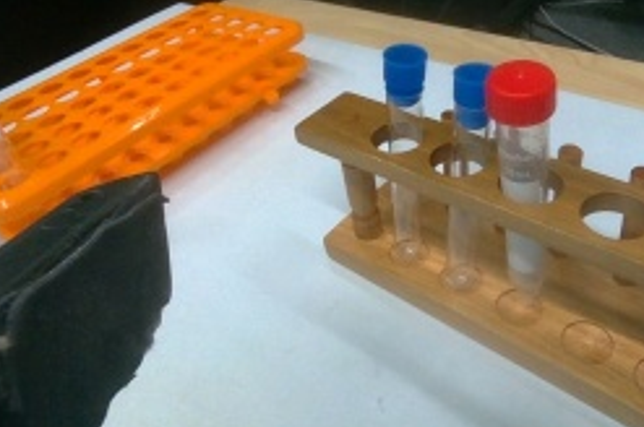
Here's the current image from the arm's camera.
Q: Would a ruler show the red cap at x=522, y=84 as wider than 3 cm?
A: no
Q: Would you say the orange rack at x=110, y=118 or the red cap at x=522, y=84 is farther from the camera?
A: the orange rack
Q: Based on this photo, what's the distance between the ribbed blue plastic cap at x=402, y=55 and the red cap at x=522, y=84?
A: 5.4 cm
